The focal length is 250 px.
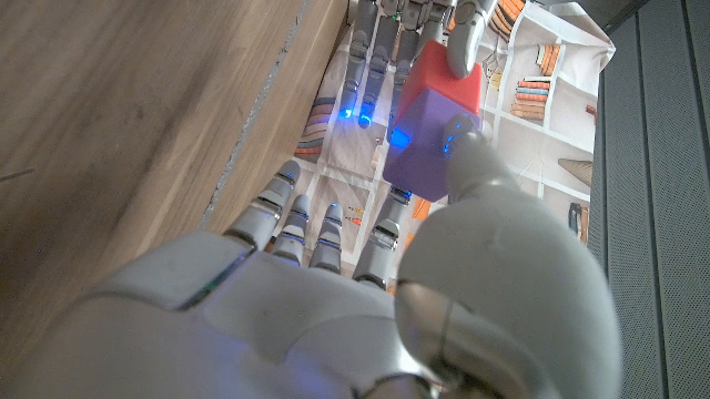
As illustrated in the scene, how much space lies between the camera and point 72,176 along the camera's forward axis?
156mm

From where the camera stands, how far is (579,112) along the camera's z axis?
75.7 cm

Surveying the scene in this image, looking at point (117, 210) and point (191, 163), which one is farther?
point (191, 163)

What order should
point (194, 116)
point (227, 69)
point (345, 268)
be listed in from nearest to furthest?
point (194, 116) < point (227, 69) < point (345, 268)

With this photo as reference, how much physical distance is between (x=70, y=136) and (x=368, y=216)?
20.23 inches

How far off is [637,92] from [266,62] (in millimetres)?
1944

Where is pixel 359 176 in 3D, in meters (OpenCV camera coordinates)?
(0.001, -0.074, 0.632)

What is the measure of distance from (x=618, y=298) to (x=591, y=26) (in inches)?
43.09

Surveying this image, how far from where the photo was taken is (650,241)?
3.641ft

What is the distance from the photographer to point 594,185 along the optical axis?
136.8cm

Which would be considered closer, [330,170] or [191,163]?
[191,163]

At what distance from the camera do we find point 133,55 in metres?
0.170

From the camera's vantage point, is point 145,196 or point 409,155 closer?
point 409,155

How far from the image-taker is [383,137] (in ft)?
2.152

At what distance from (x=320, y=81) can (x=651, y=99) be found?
172.3 cm

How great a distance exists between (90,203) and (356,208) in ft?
1.591

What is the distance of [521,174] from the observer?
2.277 feet

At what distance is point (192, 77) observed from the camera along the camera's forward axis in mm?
227

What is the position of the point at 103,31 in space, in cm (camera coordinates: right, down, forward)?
(-15.3, -9.8, 14.9)

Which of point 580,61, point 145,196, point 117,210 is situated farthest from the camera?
point 580,61

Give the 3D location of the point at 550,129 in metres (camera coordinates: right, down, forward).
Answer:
(0.566, -0.217, 0.735)

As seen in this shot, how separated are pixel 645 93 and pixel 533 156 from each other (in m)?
1.236

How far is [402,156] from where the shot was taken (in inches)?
5.41
